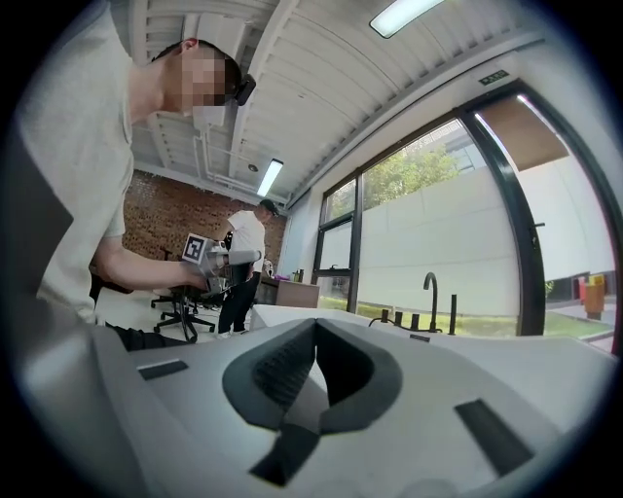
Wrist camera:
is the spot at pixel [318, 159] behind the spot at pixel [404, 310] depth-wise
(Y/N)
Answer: Y
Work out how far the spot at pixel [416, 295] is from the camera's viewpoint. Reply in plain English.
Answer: I'd say 1.05 m.
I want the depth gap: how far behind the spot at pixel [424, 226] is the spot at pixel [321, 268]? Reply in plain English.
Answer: The spot at pixel [321, 268] sits 1.26 m further back.
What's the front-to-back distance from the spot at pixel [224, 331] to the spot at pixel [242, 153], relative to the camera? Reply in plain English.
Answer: The spot at pixel [242, 153] sits 1.02 m further back.
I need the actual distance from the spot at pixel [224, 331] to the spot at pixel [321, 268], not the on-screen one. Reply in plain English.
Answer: Best guess: 1.63 m.
